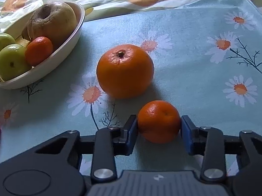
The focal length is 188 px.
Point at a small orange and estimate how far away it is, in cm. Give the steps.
Location: (159, 121)
Opposite edges: (159, 100), (159, 143)
Size in pixels = 143 − 100 = 43 px
Real size ≈ 3.2 cm
Distance from the camera = focal length × real size / size in pixels = 188 × 3.2 / 43 = 14.0 cm
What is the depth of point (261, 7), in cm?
56.4
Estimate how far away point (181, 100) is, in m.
0.19
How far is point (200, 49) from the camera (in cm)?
23.4
